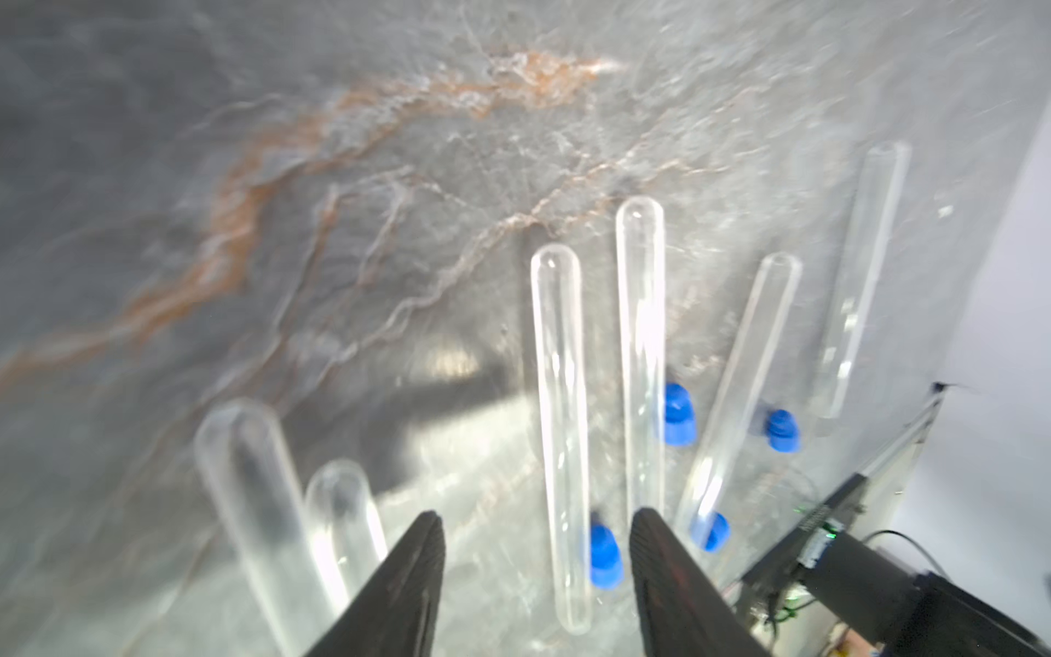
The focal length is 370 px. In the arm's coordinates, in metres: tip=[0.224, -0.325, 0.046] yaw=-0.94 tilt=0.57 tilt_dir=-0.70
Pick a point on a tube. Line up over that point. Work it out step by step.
Tube: at (556, 265)
Going straight down, the gripper lands at: (484, 467)
Gap right in the image ≈ 0.025 m
Gap up in the image ≈ 0.058 m
Image right, in the arm's axes = (cos(yaw), sin(yaw)) = (cos(-0.94), sin(-0.94)) = (0.590, -0.808)
Image up, in the arm's axes = (-sin(yaw), cos(yaw)) = (0.808, 0.590)
Move = gap right * image right + gap up * image up = 0.025 * (0.590, -0.808) + 0.058 * (0.808, 0.590) = (0.062, 0.014) m
Goal = tip + move = (0.224, -0.325) + (0.062, 0.014) = (0.286, -0.311) m
Distance to move = sqrt(0.062^2 + 0.014^2) = 0.064 m
Lined up already (within 0.02 m)? 0.064 >= 0.02, so no
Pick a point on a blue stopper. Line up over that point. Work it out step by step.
Blue stopper: at (680, 422)
Going straight down, the gripper lands at: (484, 467)
Gap right in the image ≈ 0.079 m
Gap up in the image ≈ -0.005 m (as if seen from straight overhead; perspective puts the point's pixel above the landing spot)
Image right, in the arm's axes = (cos(yaw), sin(yaw)) = (cos(-0.94), sin(-0.94)) = (0.590, -0.808)
Image up, in the arm's axes = (-sin(yaw), cos(yaw)) = (0.808, 0.590)
Move = gap right * image right + gap up * image up = 0.079 * (0.590, -0.808) + (-0.005) * (0.808, 0.590) = (0.043, -0.067) m
Goal = tip + move = (0.224, -0.325) + (0.043, -0.067) = (0.267, -0.392) m
Distance to move = sqrt(0.043^2 + (-0.067)^2) = 0.080 m
Lined up already (within 0.02 m)? 0.080 >= 0.02, so no
